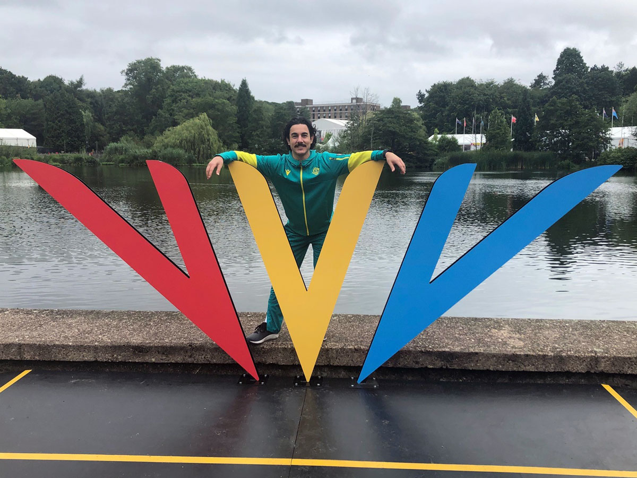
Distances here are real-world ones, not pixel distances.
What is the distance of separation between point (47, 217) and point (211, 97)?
210 feet

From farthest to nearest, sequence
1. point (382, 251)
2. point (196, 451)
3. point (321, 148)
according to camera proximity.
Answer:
point (321, 148) → point (382, 251) → point (196, 451)

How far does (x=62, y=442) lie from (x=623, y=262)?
34.4ft

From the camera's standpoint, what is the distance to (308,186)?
151 inches

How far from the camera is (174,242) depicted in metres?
11.9

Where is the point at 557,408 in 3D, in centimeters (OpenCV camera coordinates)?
(150, 106, 328)

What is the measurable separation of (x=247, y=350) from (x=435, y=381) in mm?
1338

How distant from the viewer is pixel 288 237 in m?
4.13

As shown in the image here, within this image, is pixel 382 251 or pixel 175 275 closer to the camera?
pixel 175 275

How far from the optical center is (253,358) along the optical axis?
378 centimetres

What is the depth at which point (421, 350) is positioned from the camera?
145 inches

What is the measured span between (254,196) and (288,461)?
70.9 inches

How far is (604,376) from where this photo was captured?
3.63m

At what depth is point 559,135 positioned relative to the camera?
51.5m

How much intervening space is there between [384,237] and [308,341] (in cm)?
956

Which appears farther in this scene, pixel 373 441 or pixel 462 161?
pixel 462 161

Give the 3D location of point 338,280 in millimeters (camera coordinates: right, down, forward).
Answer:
(145, 299, 3799)

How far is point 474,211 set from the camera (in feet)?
58.2

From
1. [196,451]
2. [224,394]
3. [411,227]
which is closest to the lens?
[196,451]

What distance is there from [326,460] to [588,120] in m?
54.1

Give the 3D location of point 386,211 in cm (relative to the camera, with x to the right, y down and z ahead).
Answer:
(236, -95, 1809)

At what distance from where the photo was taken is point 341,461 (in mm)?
2717

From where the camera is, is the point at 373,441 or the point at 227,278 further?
the point at 227,278
